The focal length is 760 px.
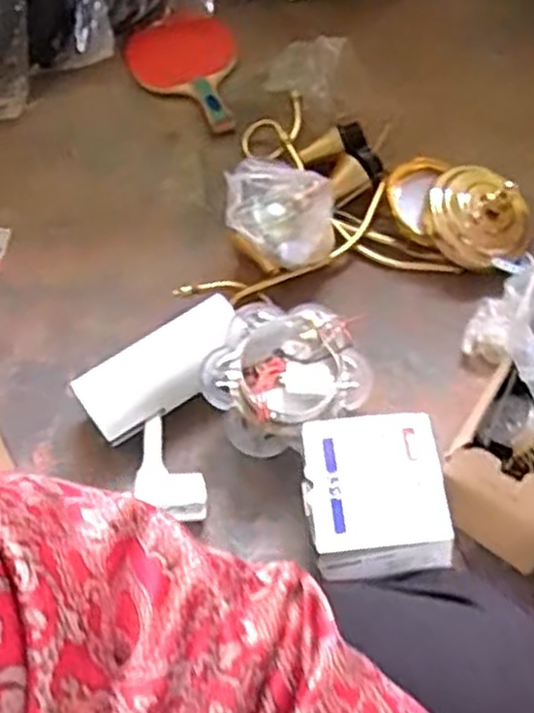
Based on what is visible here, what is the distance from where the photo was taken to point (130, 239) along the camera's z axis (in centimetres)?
98.0

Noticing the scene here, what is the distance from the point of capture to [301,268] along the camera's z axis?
86.6cm

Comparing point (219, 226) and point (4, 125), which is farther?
point (4, 125)

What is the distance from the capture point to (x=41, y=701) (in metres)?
0.16

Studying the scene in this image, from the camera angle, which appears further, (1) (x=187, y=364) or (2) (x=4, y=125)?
(2) (x=4, y=125)

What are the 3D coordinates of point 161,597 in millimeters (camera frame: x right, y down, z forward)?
(-28, 64, 201)

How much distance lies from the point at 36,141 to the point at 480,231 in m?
0.62

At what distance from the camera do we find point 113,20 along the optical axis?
1131 mm

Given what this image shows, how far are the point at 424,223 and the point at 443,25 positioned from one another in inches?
16.94

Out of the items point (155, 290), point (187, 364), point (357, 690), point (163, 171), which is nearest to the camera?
point (357, 690)

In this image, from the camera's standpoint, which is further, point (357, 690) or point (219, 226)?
point (219, 226)

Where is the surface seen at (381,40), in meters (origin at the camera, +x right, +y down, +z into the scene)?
(0.166, -0.456, 1.097)

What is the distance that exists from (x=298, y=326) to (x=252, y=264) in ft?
0.52

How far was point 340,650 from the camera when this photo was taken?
21.7cm

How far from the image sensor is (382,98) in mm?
1052

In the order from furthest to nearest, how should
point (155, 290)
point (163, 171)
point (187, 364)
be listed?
point (163, 171)
point (155, 290)
point (187, 364)

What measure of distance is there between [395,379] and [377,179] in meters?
0.25

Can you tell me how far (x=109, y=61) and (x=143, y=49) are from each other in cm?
9.5

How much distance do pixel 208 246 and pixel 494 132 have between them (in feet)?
1.56

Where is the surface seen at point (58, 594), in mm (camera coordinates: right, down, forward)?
(-47, 53, 172)

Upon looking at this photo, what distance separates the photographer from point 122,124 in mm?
1070

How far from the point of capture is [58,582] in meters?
0.17

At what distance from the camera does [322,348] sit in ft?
2.47
